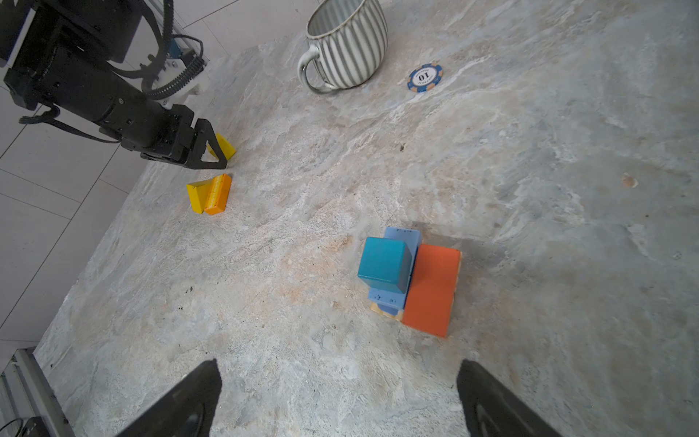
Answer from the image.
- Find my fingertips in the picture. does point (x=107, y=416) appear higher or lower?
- Lower
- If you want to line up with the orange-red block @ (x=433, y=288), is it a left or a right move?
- Right
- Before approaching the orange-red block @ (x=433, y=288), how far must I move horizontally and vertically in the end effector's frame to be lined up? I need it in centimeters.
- Right: 7.2 centimeters, then down: 2.5 centimeters
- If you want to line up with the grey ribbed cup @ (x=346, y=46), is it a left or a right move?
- Right
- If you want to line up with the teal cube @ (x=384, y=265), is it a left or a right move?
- Right
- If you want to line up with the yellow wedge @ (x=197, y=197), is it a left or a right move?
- Left
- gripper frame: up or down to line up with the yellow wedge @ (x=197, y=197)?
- Down
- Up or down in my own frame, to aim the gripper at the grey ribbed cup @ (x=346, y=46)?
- Up
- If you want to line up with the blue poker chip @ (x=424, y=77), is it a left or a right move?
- Right
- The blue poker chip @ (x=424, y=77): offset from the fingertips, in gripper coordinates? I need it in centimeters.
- Right: 11.0 centimeters, then up: 11.3 centimeters, then forward: 28.1 centimeters
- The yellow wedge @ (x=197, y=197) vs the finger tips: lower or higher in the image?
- Higher
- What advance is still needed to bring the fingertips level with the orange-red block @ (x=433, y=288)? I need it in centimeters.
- About 8.1 centimeters
